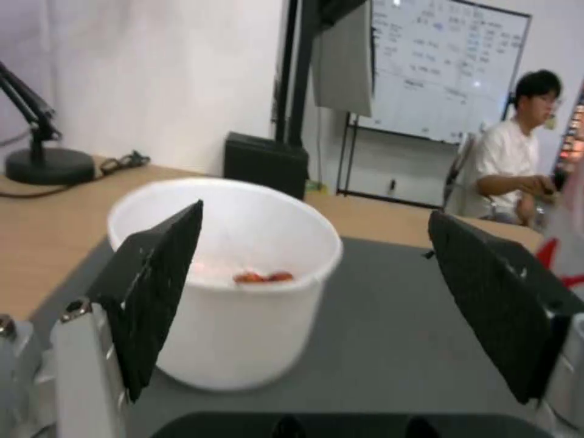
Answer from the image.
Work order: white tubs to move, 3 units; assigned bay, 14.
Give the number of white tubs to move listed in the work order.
3 units
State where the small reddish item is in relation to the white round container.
The small reddish item is inside the white round container.
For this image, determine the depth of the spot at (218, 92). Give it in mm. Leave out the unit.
776
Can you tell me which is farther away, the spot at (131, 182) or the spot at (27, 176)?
spot at (131, 182)
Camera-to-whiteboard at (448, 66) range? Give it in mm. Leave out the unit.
2808
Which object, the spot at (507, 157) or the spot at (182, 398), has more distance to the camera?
spot at (507, 157)
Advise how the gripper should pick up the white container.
Grip its rim gently, keeping it upright.
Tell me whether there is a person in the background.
Yes, a person is sitting in the background on the right.
